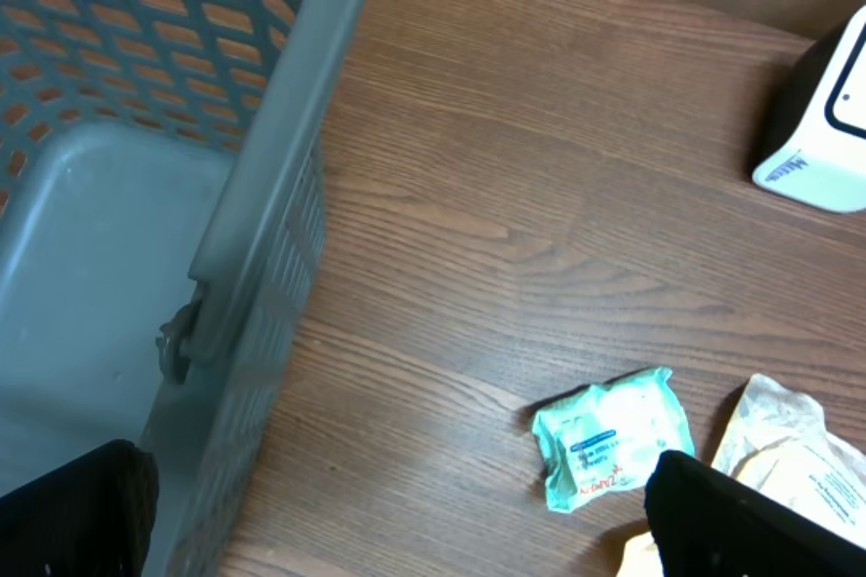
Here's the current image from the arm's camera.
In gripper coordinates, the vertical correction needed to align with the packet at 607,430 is 17.8 centimeters down.
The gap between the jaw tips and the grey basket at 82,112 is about 40.6 centimeters.
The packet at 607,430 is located 31.6 centimeters from the end effector's fingertips.
